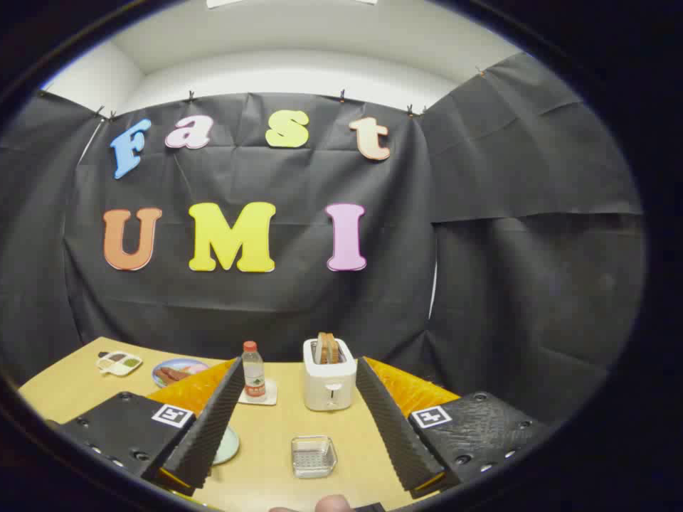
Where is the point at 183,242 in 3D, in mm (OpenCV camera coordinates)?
(-603, -66, 734)

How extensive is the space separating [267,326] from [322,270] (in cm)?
32.8

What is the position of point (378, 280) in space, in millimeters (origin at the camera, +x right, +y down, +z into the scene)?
(154, 113, 924)

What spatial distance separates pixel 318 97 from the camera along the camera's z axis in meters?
0.90

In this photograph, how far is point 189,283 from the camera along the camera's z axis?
0.74 m

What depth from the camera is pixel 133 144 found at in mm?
625

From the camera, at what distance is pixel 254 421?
369 mm

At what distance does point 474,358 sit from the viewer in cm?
65.6

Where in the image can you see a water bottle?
(252,370)

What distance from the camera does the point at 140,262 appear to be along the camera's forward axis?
66.7 cm

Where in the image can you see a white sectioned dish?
(119, 363)

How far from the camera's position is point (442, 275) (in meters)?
0.92

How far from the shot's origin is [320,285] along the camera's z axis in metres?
0.87

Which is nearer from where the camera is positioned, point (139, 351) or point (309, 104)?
point (139, 351)

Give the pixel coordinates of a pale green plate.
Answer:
(228,445)

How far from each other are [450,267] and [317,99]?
1.11 meters

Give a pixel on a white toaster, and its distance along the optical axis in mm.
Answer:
(329, 375), 431 mm

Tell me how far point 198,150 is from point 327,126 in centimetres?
60.2

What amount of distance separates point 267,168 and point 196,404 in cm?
93.9

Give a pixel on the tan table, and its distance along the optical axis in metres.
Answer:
(270, 427), 0.359 metres

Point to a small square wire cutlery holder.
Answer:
(314, 456)

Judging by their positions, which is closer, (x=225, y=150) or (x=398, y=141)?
(x=225, y=150)
